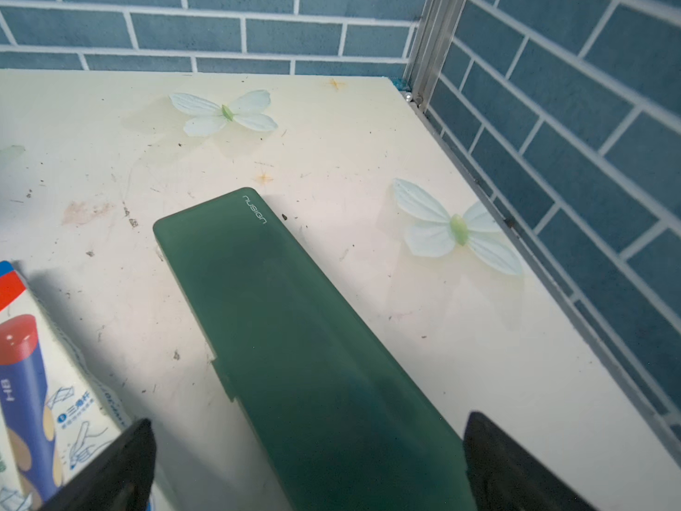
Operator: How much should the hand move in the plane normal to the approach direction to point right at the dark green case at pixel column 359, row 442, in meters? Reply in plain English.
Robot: Shift 0.025 meters to the right and 0.043 meters down.
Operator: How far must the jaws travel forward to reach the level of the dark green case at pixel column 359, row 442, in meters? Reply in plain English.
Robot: Around 0.023 meters to go.
